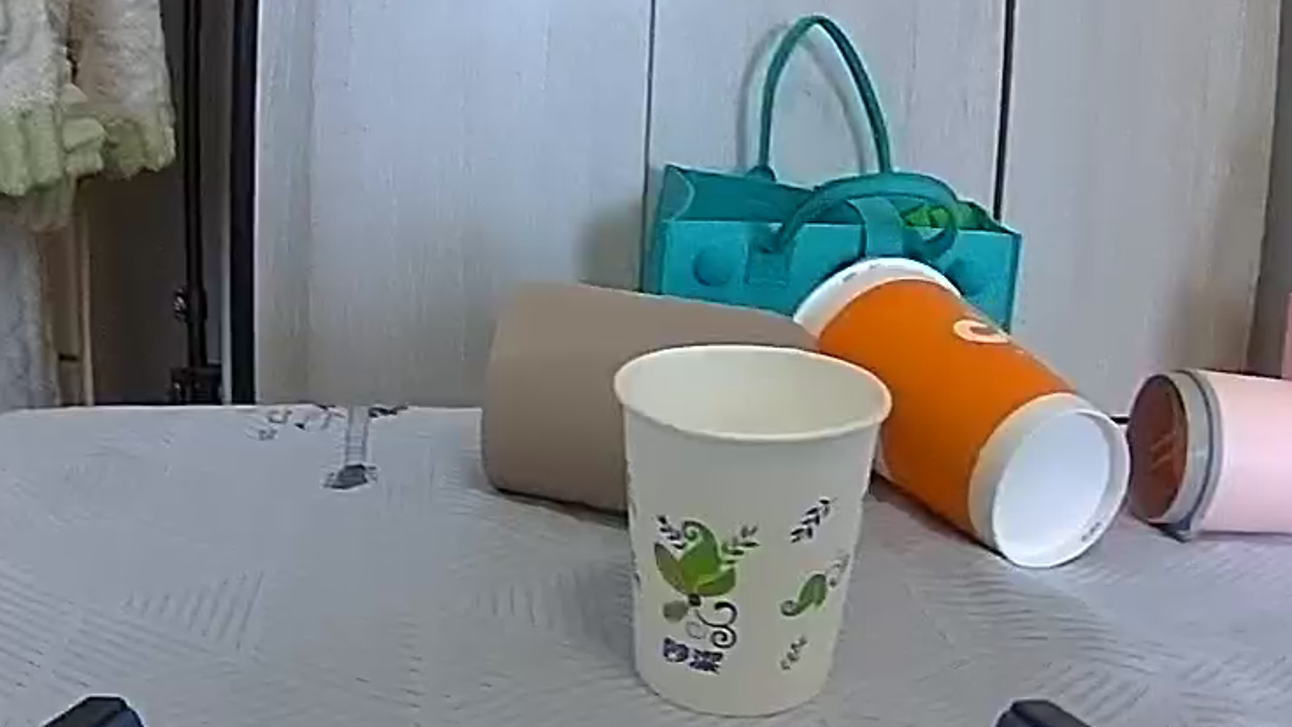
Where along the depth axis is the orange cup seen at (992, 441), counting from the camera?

41.5 cm

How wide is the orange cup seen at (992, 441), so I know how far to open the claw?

6.6 cm

